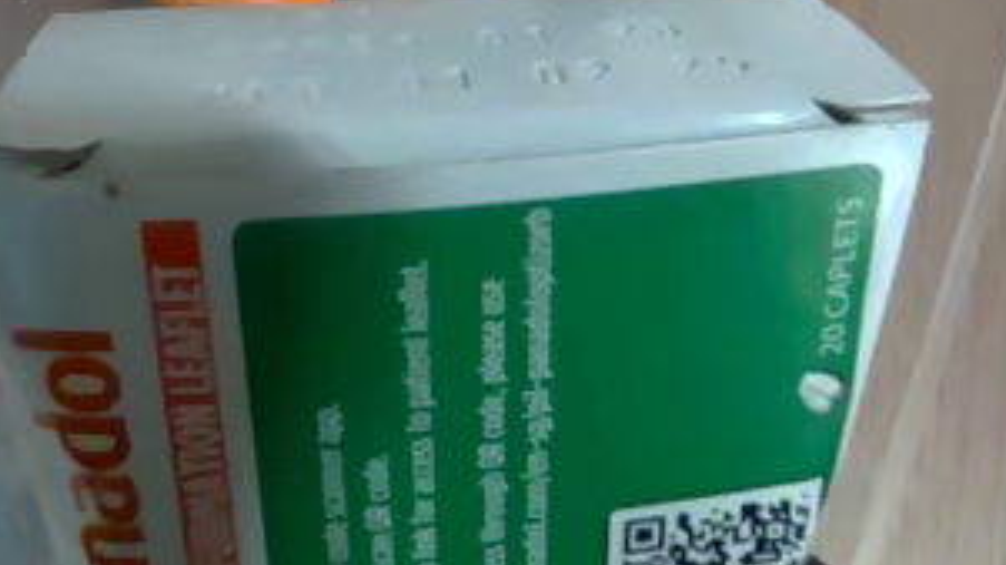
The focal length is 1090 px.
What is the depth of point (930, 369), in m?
0.202
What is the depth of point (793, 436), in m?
0.064
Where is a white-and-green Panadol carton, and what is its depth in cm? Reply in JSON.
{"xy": [436, 259], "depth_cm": 5.6}
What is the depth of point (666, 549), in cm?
6.6
